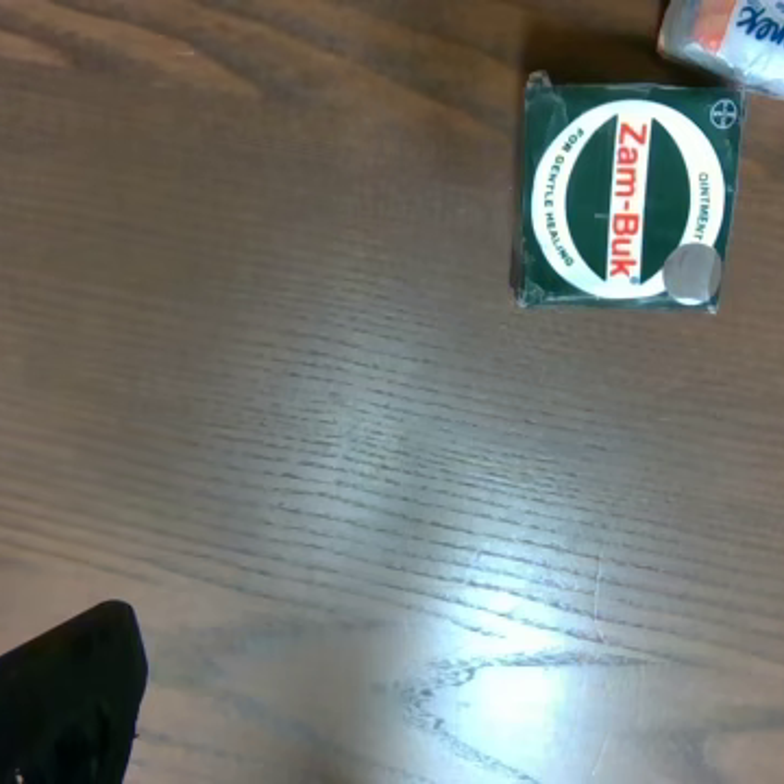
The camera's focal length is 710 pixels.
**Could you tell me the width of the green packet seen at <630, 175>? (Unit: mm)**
59 millimeters

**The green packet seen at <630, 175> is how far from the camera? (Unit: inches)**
7.9 inches

